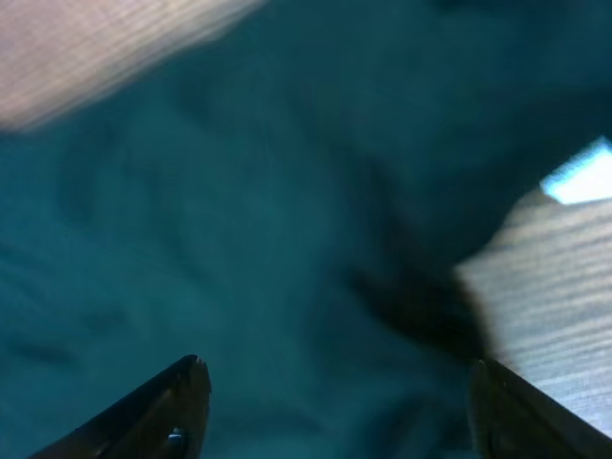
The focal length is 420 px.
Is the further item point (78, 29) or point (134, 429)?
point (78, 29)

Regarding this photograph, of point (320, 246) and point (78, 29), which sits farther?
point (78, 29)

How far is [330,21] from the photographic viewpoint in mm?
207

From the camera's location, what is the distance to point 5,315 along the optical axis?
32.0 cm

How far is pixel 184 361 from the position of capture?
9.0 cm

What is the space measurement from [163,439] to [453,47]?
0.193 m

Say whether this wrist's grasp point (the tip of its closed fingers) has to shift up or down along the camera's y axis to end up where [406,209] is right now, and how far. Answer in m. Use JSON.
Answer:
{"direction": "up", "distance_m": 0.045}

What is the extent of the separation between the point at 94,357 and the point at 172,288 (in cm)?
8.7

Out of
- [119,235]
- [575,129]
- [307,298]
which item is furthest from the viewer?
[119,235]

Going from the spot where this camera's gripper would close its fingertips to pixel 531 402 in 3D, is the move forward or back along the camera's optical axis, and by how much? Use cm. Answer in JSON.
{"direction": "back", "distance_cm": 2.8}

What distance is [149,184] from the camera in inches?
10.31

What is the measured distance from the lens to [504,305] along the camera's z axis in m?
0.204

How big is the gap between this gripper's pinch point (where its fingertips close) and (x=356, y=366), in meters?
0.148

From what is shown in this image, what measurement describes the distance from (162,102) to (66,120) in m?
0.070

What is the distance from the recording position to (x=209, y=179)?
0.247 m

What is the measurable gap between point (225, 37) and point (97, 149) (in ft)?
0.361

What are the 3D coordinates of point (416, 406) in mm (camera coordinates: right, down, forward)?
(62, 99, 227)

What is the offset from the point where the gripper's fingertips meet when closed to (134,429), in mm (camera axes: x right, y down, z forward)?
(-33, -4, -29)

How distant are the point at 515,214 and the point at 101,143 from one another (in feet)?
0.804

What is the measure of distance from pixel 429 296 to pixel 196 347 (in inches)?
5.99

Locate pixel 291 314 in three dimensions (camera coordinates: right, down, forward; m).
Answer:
(-0.008, 0.050, 0.245)

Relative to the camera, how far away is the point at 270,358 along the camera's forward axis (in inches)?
9.98

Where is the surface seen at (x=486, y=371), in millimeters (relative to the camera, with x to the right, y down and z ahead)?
(38, 30, 84)

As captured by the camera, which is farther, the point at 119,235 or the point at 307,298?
the point at 119,235

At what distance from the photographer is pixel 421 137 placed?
0.203 metres

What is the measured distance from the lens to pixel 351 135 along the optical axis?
0.215 meters

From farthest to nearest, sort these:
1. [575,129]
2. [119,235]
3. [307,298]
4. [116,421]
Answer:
[119,235] > [307,298] > [575,129] > [116,421]
